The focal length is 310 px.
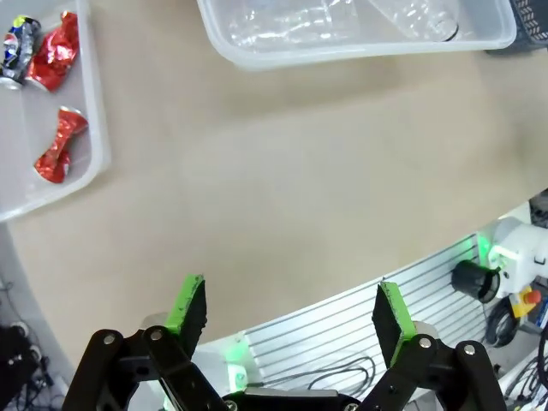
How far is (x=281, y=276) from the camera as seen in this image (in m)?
0.456

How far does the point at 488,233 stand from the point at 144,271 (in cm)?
74.0

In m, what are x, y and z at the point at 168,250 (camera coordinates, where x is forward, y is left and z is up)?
(0.408, 0.135, -0.052)

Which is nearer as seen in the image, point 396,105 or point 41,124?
point 41,124

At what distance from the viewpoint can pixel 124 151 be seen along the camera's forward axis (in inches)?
14.93

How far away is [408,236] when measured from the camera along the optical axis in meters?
0.523

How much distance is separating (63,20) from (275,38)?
32.8 centimetres

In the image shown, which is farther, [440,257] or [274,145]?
[440,257]

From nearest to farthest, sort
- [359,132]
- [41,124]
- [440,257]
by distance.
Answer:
[41,124], [359,132], [440,257]

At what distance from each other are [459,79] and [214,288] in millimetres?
632

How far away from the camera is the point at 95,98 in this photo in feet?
1.183

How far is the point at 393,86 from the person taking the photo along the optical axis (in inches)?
19.17

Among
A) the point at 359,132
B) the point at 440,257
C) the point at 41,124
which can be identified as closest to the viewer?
the point at 41,124

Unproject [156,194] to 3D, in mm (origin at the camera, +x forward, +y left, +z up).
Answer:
(395, 148, 23)

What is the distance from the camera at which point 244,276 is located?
17.24 inches

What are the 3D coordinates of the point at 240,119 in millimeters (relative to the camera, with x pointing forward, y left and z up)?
(420, 38, 129)

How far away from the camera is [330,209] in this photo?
0.474 m

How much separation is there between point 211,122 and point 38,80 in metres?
0.268

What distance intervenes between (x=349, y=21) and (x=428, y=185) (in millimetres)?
329

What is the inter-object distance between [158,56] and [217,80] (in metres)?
0.091

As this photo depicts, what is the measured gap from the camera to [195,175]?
405 mm

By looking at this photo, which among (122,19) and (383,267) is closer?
(122,19)

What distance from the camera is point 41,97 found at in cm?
33.9
